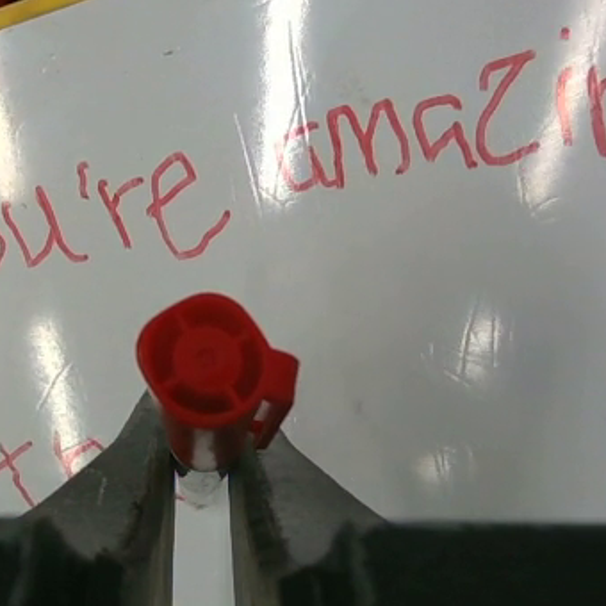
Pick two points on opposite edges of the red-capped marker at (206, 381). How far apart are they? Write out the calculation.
Real span ≈ 1.2 cm
Endpoints: (161, 407), (270, 347)
Apparent span = √((270 − 161)² + (407 − 347)²) = 124 px
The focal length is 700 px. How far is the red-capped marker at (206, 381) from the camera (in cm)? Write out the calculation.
Depth = focal length × real span ÷ apparent span = 700 × 1.2 ÷ 124 = 6.8 cm
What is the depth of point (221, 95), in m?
0.207
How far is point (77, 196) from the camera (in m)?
0.220
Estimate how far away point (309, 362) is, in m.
0.215
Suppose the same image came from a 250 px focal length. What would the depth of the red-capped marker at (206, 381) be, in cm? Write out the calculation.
Depth = focal length × real span ÷ apparent span = 250 × 1.2 ÷ 124 = 2.4 cm
